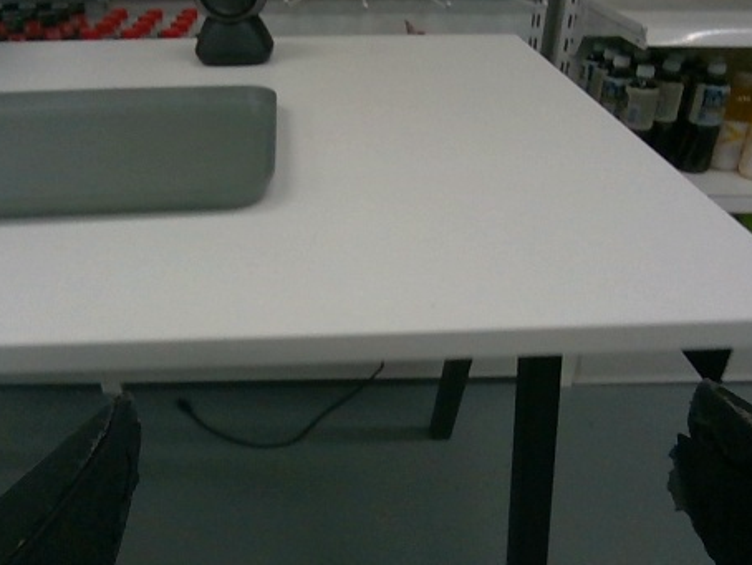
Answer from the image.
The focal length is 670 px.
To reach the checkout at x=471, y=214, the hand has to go right.
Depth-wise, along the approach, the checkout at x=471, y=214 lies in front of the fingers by 35cm.
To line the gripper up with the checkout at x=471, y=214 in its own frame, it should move 7cm to the right and 14cm down.
